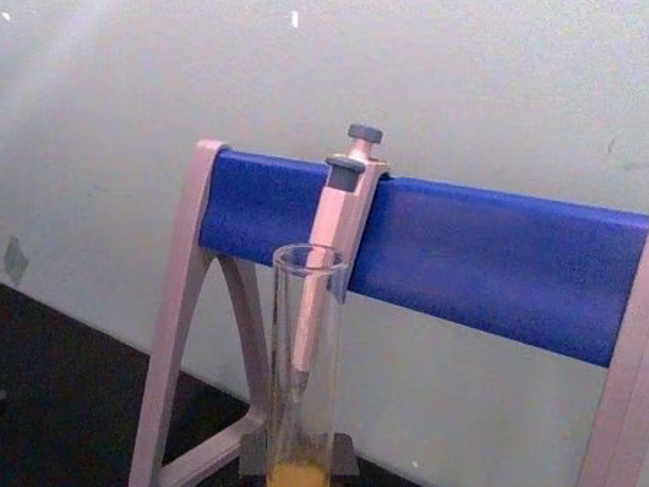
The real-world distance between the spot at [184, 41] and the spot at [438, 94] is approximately 25.6 centimeters.
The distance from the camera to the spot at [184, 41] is 52.9 centimeters.
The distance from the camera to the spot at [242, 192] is 37.1 centimeters.
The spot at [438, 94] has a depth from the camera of 41.0 centimeters.
